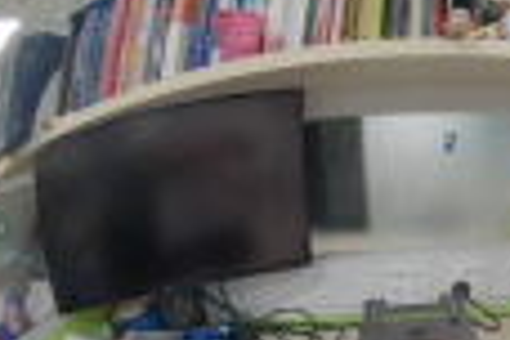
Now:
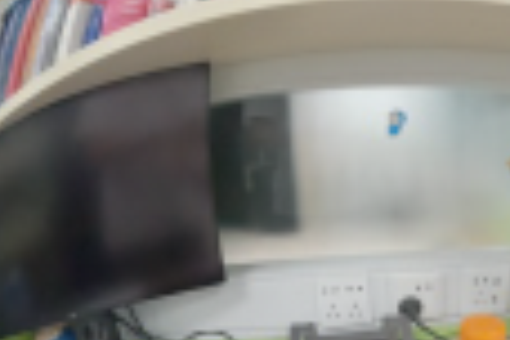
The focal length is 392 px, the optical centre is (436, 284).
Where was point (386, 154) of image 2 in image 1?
[442, 167]
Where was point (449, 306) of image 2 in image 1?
[492, 289]
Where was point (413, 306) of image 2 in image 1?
[464, 288]
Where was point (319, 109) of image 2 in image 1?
[388, 130]
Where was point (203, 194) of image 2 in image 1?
[298, 193]
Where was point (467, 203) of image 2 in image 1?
[506, 206]
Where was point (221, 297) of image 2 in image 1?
[304, 278]
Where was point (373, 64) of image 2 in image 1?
[431, 96]
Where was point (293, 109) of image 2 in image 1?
[366, 129]
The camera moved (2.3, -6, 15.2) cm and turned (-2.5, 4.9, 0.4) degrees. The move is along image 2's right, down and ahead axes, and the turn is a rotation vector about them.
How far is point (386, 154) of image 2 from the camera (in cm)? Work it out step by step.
Match in image 1: (442, 167)
Lens distortion: too large to triangulate
Estimated depth ≈ 56.2 cm
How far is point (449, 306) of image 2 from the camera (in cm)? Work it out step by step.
Match in image 1: (492, 289)
Lens distortion: small
With the camera's turn undone = (492, 289) rotated by (2.5, -4.9, -0.4) degrees = (458, 272)
Parallax in y = 272 - 306 = -34 px
Pixels from centre = 272 - 284 = -12 px
Depth = (focal length × move down - pixels from centre × move ahead) / parallax = (392 × (-6) - (-12) × 15.2) / (-34) = (-2352 - (-182.4)) / (-34) = -2169.6 / (-34) = 63.8 cm
